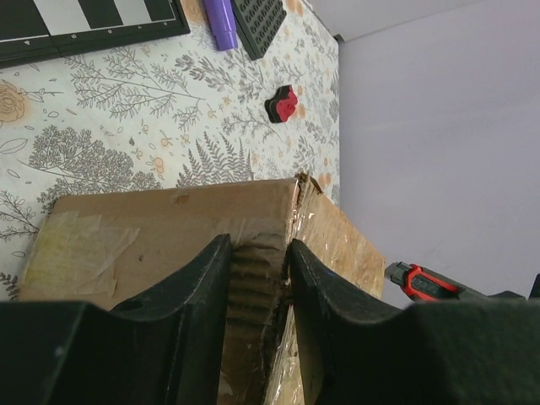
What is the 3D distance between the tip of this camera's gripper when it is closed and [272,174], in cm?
40.3

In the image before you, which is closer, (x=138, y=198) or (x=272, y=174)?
(x=138, y=198)

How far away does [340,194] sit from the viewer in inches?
33.63

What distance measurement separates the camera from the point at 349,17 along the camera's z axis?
2.512 ft

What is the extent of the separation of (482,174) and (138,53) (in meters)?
0.691

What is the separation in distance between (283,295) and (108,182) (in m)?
0.268

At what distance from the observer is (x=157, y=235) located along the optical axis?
0.547ft

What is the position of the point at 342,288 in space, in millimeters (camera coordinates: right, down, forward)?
(21, 22, 86)

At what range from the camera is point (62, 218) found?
9.20 inches

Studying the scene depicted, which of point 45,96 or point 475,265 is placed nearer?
point 45,96

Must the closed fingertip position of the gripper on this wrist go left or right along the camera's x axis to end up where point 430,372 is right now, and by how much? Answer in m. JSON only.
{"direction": "right", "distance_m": 0.017}

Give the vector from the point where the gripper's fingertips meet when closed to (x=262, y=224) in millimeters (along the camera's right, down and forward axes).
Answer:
(1, -10, -7)

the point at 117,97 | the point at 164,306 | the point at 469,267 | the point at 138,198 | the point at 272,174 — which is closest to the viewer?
the point at 164,306

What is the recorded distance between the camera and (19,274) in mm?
241

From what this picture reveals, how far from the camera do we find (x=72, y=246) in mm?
209

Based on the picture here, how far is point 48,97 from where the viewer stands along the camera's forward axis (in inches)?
10.25

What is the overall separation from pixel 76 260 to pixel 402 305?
0.743 metres

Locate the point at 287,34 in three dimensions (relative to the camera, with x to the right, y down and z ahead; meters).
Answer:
(0.044, -0.313, 0.600)

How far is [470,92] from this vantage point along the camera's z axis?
705 mm

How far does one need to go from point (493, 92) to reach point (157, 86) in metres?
0.689

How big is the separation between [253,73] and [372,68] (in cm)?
45.2

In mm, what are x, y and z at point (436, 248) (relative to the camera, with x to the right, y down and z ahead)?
(385, 95, 731)

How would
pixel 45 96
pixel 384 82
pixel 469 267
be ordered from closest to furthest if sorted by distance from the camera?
pixel 45 96, pixel 469 267, pixel 384 82

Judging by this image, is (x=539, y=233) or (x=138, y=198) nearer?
(x=138, y=198)

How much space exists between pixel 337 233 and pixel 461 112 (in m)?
0.681

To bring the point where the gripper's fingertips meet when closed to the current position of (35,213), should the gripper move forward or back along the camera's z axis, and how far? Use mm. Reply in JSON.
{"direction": "forward", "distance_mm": 101}

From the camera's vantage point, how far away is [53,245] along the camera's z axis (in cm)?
22.6
